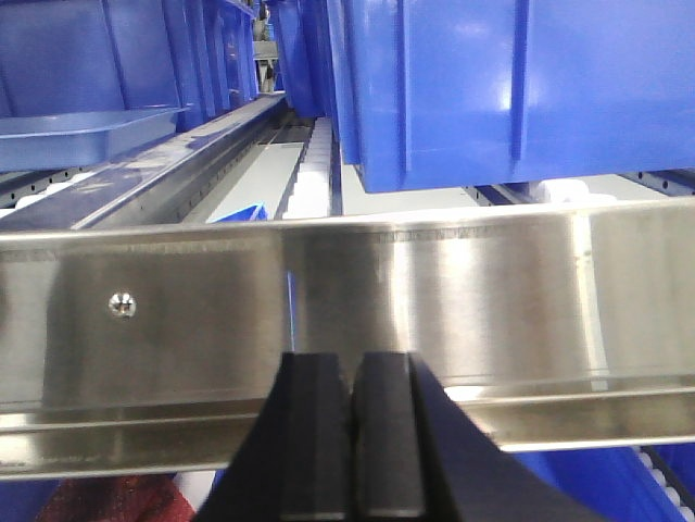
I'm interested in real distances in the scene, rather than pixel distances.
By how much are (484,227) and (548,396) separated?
70 mm

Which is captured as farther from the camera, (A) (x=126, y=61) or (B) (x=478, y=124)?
(A) (x=126, y=61)

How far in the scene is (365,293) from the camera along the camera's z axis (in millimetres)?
195

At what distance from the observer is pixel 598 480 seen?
752 millimetres

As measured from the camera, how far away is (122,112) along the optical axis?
2.018ft

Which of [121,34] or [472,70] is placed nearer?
[472,70]

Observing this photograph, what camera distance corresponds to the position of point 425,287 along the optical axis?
7.62 inches

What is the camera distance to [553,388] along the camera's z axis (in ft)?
0.669

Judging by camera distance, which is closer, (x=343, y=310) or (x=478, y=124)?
(x=343, y=310)

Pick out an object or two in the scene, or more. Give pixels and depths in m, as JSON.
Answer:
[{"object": "single screw", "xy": [123, 306], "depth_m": 0.192}, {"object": "deep dark-blue storage bin", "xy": [510, 88], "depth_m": 0.305}]

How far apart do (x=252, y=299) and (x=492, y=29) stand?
0.202 meters

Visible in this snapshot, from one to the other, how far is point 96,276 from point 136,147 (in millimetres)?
335

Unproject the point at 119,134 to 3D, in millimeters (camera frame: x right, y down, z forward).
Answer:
(-187, -89, 445)

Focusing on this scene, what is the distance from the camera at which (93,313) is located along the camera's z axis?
0.190 m

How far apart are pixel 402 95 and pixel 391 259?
14.0 centimetres

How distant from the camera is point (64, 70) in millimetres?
631

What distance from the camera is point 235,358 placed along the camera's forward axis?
0.646 feet

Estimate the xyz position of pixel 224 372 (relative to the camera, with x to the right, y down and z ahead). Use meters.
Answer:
(-0.045, 0.047, 0.198)
